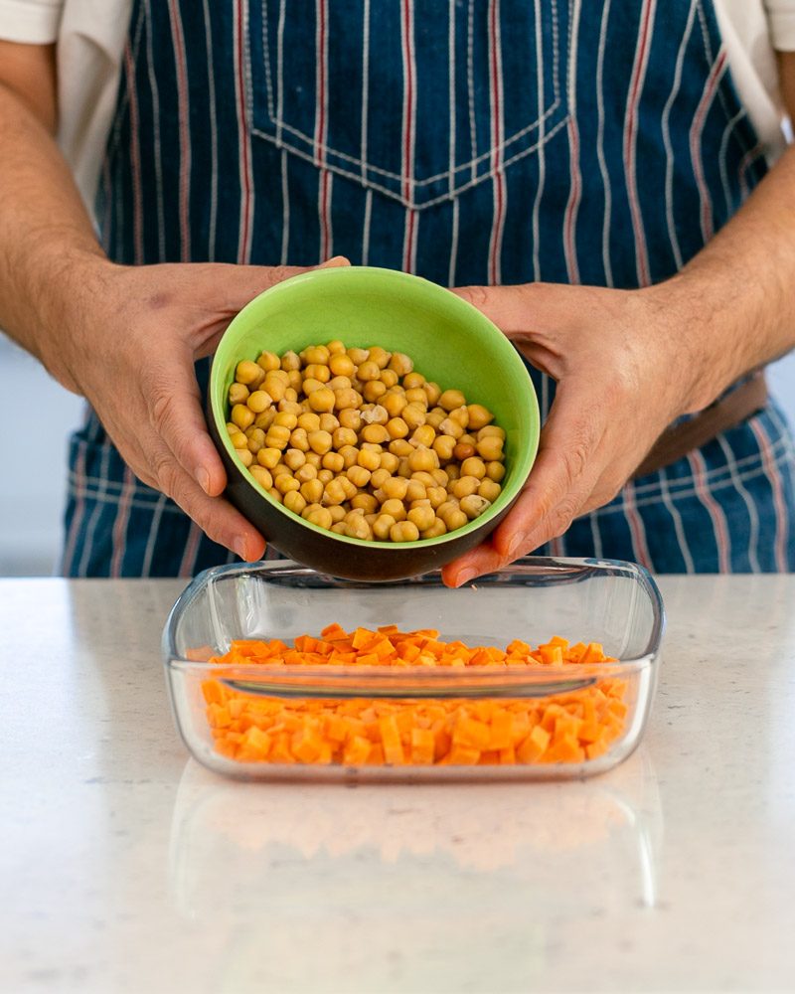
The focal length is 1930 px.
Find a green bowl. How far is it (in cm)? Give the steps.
Position in the image: (431, 353)
Endpoints: (357, 266), (404, 577)
Apparent span = sqrt((404 - 357)**2 + (577 - 266)**2) = 315 px
Real span ~ 13.4 cm
Depth = focal length * real span / apparent span = 1930 * 13.4 / 315 = 82.1 cm
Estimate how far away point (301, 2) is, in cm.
99.8
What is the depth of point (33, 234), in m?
0.965
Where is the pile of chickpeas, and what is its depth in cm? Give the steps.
Position in the image: (364, 442)
Endpoints: (229, 397), (499, 488)
Apparent span = sqrt((499 - 229)**2 + (488 - 397)**2) = 285 px
Real span ~ 12.1 cm
Depth = focal length * real span / apparent span = 1930 * 12.1 / 285 = 81.9 cm
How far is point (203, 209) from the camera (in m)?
1.046
